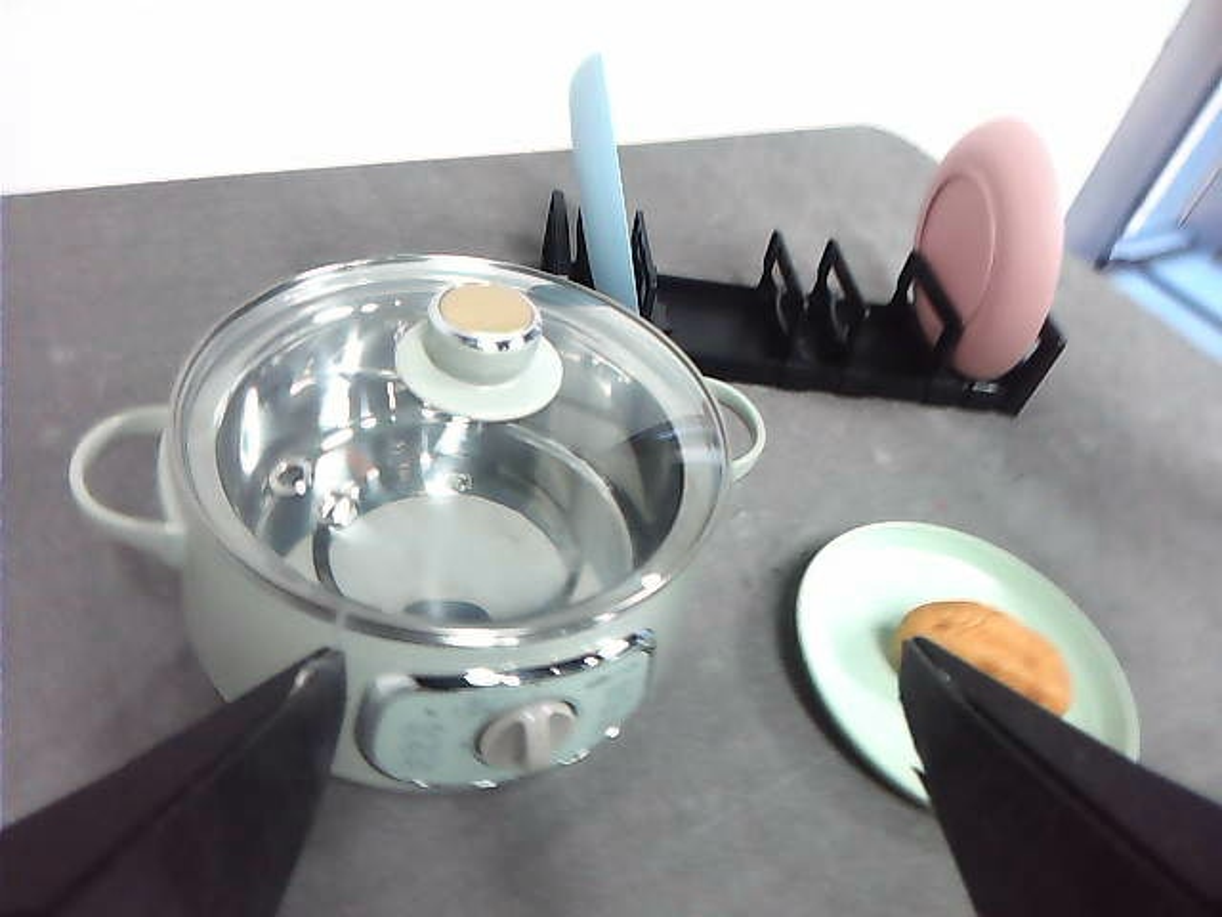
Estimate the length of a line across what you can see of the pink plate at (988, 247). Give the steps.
Real size ≈ 19.2 cm
Opposite edges: (960, 374), (1019, 119)
Apparent size = √((1019 - 960)² + (374 - 119)²) = 262 px
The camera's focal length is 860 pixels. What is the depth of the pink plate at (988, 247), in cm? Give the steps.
Distance from the camera = focal length · real size / apparent size = 860 · 19.2 / 262 = 63.0 cm
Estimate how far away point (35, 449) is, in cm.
50.0
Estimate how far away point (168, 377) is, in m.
0.56
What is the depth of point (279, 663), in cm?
33.6
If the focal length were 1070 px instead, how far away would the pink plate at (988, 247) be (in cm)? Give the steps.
Distance from the camera = focal length · real size / apparent size = 1070 · 19.2 / 262 = 78.4 cm
